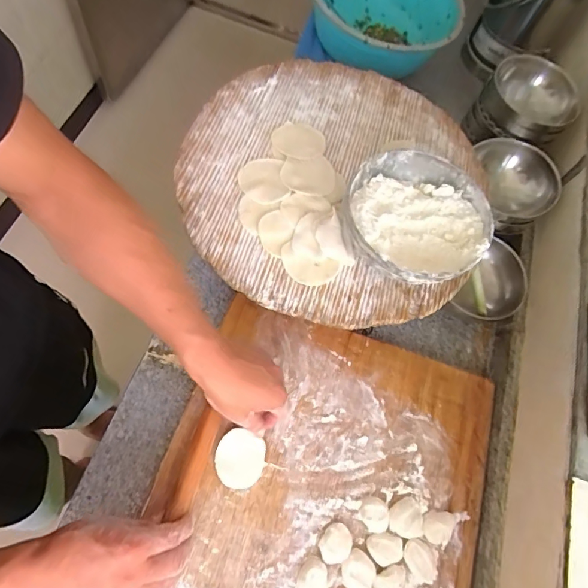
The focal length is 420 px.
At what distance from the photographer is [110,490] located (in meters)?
0.502

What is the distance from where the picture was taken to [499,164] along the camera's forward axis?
650 mm

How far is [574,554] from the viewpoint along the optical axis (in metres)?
0.396

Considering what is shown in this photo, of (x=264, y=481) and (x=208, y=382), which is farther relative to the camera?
(x=264, y=481)

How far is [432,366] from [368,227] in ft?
0.792

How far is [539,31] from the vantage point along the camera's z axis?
2.482 ft

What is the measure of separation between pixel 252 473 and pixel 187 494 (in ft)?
0.259

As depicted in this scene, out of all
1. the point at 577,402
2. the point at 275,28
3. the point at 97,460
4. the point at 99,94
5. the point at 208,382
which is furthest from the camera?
the point at 275,28

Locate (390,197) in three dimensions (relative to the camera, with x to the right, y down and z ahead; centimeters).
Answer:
(11.9, -11.8, 51.2)

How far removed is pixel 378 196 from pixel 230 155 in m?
0.205

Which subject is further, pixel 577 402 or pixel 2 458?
pixel 2 458

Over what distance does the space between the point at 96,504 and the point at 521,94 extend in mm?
847

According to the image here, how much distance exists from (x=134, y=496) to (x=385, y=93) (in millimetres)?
667

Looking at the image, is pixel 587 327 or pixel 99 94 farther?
pixel 99 94

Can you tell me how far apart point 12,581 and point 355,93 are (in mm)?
708

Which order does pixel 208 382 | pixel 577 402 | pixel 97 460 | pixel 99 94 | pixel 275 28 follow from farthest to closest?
pixel 275 28 > pixel 99 94 > pixel 97 460 > pixel 577 402 > pixel 208 382

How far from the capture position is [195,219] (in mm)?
520

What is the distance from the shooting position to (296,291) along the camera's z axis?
0.493 metres

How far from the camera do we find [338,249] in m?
0.512

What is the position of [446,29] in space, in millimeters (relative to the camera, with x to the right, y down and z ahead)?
(309, -538, 843)

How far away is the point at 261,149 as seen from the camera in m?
0.568

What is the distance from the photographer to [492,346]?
635 millimetres

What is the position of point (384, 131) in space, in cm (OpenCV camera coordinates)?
(13.3, -23.9, 61.0)
